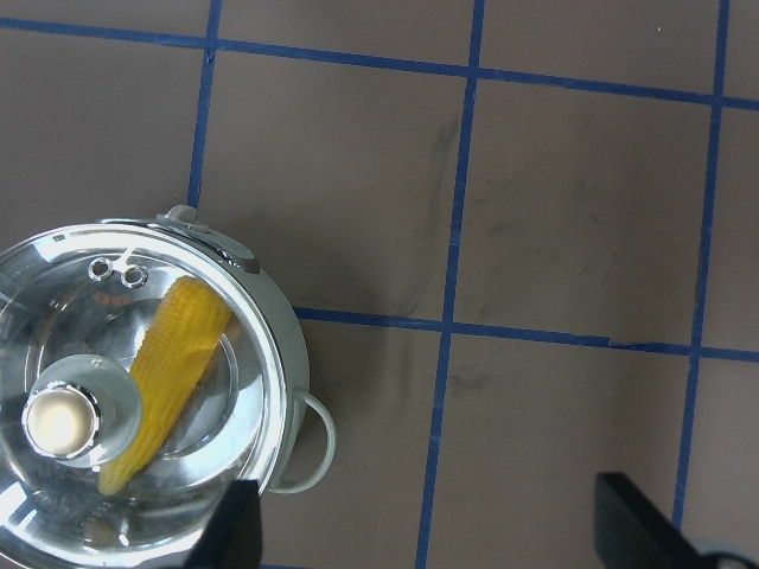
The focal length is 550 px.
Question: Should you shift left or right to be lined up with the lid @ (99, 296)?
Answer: left

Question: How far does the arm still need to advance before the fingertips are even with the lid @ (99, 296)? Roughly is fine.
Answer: 27 cm

